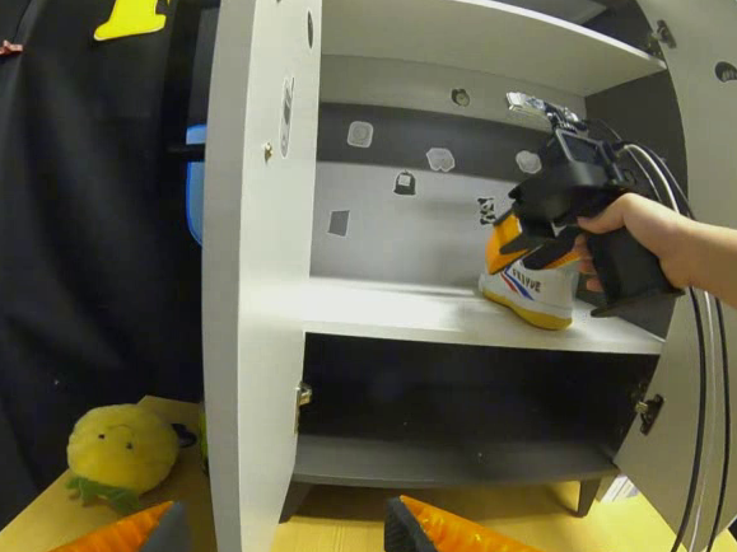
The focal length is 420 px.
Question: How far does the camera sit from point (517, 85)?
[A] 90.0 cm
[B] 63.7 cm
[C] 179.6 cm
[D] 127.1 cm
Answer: B

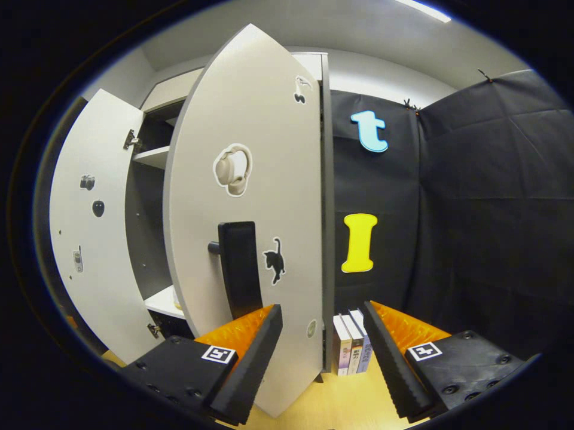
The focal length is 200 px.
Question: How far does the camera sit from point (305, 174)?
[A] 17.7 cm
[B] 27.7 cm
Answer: B

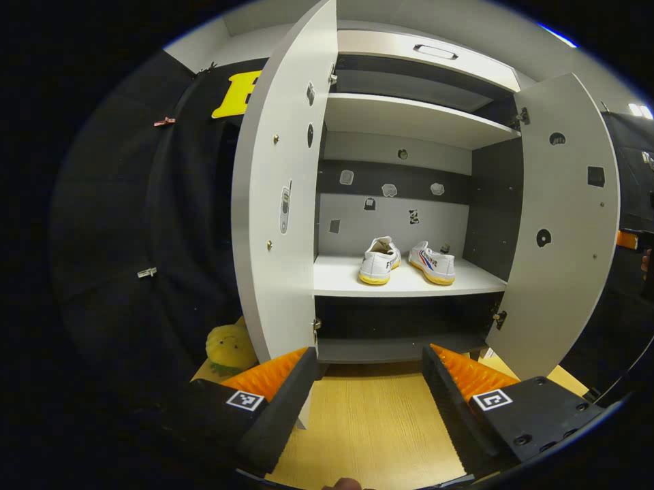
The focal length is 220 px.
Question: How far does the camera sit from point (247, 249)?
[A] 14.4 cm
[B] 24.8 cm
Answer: A

